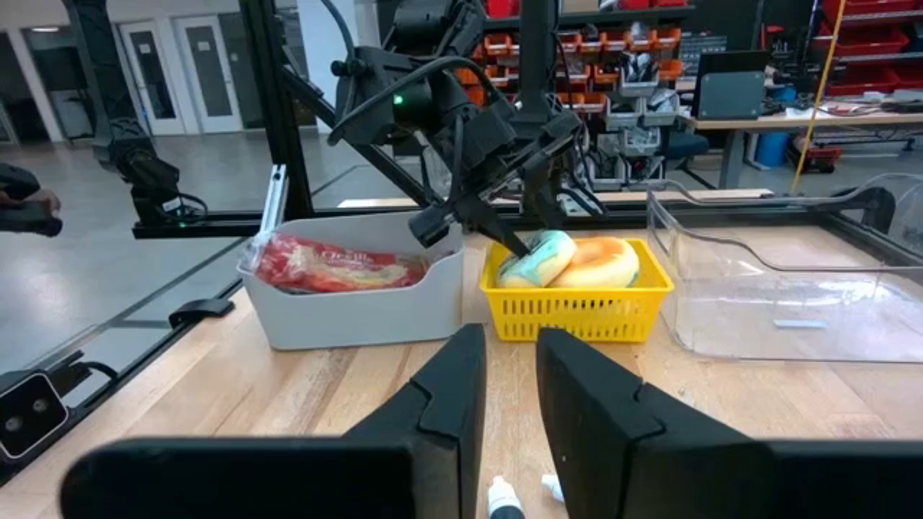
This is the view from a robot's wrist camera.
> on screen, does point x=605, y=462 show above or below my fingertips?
below
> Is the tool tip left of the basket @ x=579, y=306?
yep
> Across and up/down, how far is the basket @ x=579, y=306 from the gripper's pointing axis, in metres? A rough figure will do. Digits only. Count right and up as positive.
0.08, -0.11
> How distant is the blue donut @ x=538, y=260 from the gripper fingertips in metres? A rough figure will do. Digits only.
0.29
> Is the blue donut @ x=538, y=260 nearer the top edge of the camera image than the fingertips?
yep
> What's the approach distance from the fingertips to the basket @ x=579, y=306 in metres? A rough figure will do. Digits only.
0.24
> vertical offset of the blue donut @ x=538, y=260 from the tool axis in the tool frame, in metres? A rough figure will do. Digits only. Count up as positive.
-0.08
